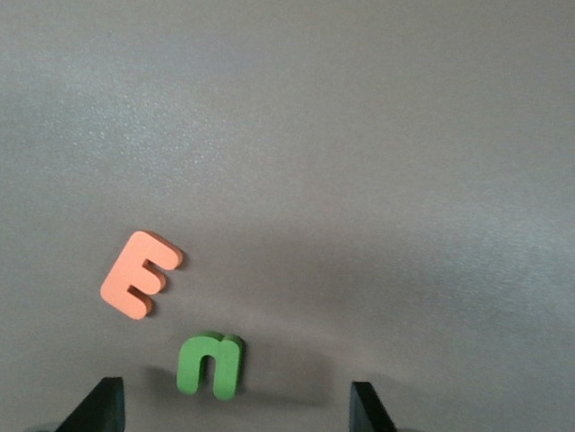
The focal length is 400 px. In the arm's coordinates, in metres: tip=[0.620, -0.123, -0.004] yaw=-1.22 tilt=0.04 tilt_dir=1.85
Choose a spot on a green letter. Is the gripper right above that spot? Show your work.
Green letter: pixel (227, 370)
Going straight down, the gripper lands at: (237, 400)
Error right in the image ≈ -0.003 m
Error up in the image ≈ 0.016 m
Image right, in the arm's axes = (cos(yaw), sin(yaw)) = (cos(-1.22), sin(-1.22)) = (0.344, -0.939)
Image up, in the arm's axes = (-sin(yaw), cos(yaw)) = (0.939, 0.344)
Move = error right * image right + error up * image up = -0.003 * (0.344, -0.939) + 0.016 * (0.939, 0.344) = (0.014, 0.008) m
Target = tip + move = (0.620, -0.123) + (0.014, 0.008) = (0.634, -0.115) m
Distance to move = sqrt(0.014^2 + 0.008^2) = 0.016 m
Lined up (within 0.02 m)? 0.016 < 0.02, so yes
